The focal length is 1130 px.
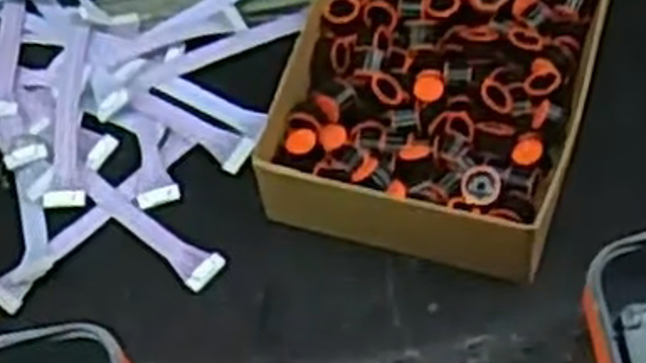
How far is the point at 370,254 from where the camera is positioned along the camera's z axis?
2.250ft

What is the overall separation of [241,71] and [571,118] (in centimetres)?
23.0

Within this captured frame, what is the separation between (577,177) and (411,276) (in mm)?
124

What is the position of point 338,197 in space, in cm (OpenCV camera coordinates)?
(0.9, 0.9, 65.2)

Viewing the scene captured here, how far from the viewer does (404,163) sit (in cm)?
67.7

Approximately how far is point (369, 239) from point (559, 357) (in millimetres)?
128

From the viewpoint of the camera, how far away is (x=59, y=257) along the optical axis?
704 millimetres

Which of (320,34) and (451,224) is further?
(320,34)

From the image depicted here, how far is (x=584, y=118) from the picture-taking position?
2.314 ft

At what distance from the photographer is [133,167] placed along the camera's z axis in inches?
28.79

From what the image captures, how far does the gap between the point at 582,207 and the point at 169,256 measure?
10.04 inches

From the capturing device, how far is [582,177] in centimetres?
69.8

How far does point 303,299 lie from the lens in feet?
2.221

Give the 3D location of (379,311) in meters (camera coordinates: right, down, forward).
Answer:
(0.033, 0.077, 0.666)

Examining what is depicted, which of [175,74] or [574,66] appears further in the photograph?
[175,74]

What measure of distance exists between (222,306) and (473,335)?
0.151 metres

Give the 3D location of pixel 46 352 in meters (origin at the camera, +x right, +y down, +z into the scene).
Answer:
(-0.145, 0.090, 0.606)

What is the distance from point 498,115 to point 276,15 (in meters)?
0.190

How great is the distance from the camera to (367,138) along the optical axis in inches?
27.42

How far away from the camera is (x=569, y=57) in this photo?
69.0 cm

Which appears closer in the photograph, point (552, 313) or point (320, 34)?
point (552, 313)
